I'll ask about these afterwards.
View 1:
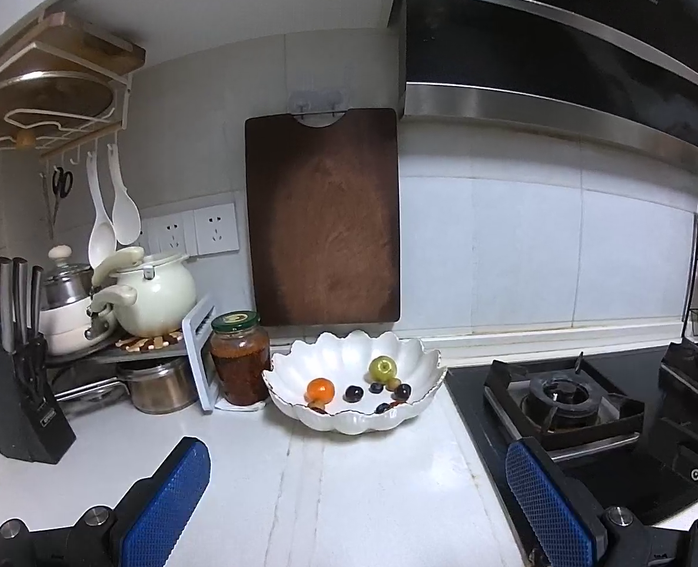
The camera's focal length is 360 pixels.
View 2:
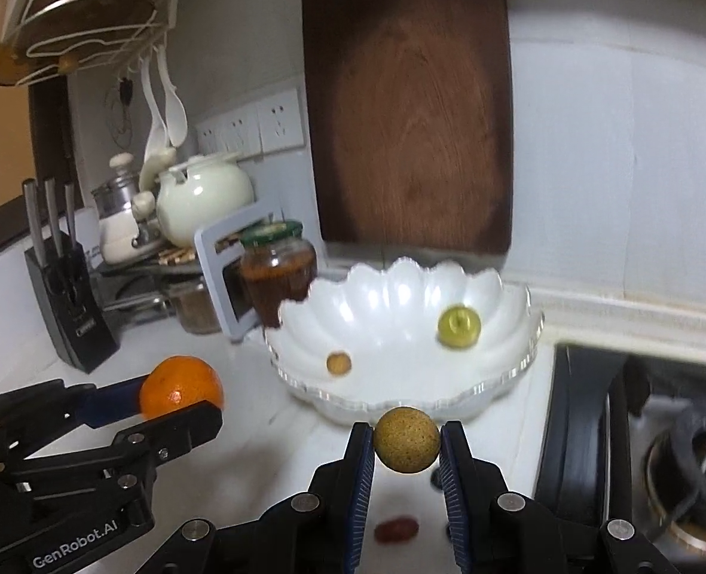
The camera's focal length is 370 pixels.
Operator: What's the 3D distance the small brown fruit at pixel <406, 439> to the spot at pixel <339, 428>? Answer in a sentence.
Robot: It's about 9.3 inches.
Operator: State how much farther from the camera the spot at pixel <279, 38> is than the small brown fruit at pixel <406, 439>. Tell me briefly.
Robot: 14.0 inches.
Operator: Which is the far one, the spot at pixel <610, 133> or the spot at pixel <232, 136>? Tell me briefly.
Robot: the spot at pixel <232, 136>
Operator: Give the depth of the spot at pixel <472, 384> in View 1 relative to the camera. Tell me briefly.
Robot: Somewhere near 23.2 inches.
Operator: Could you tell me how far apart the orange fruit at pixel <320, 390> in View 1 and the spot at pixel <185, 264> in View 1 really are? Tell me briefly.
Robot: Best guess: 14.6 inches.
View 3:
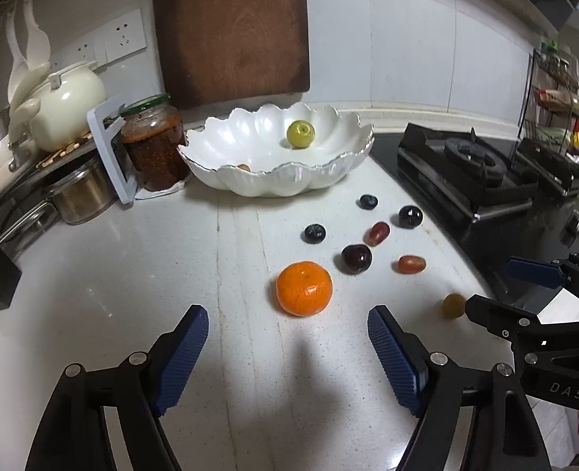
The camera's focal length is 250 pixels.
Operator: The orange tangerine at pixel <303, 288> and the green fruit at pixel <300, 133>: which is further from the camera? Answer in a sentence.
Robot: That's the green fruit.
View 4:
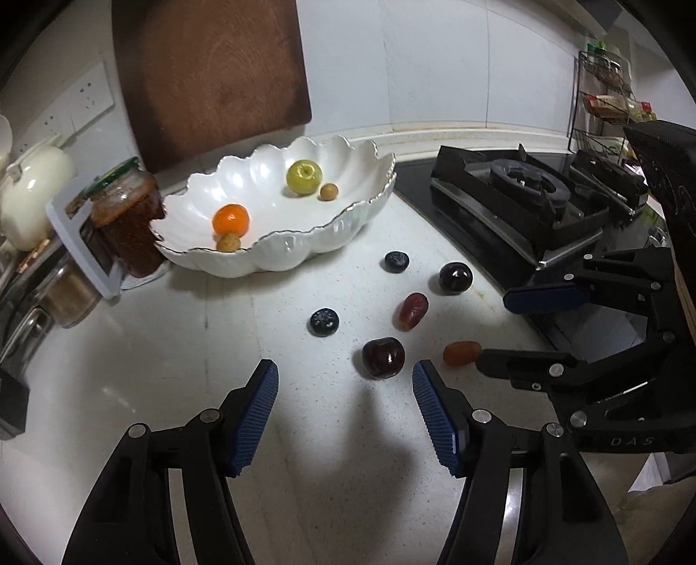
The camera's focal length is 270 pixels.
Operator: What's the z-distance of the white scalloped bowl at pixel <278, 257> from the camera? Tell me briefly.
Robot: 7.7 inches or so.
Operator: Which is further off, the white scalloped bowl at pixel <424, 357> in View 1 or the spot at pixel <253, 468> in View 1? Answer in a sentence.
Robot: The white scalloped bowl at pixel <424, 357> in View 1 is the farther one.
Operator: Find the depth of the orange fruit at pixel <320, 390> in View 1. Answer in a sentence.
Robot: The orange fruit at pixel <320, 390> in View 1 sits about 21.4 inches away.
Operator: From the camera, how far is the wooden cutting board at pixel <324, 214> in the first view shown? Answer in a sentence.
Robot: The depth is 24.5 inches.
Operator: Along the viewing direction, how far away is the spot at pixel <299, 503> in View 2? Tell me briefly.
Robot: Maybe 2.9 inches.
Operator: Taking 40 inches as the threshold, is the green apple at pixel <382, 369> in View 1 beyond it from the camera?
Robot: no
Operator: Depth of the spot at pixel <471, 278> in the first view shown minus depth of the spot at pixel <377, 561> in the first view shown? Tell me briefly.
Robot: Roughly 16.2 inches farther from the camera.
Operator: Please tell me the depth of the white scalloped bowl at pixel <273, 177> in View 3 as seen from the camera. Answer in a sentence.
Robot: It's about 9.9 inches away.
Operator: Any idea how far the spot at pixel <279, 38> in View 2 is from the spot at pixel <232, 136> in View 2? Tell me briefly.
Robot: roughly 7.3 inches
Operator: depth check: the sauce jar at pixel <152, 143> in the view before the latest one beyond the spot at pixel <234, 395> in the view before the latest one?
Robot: yes
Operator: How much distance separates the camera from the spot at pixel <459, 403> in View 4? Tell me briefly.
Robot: Depth: 3.2 inches.
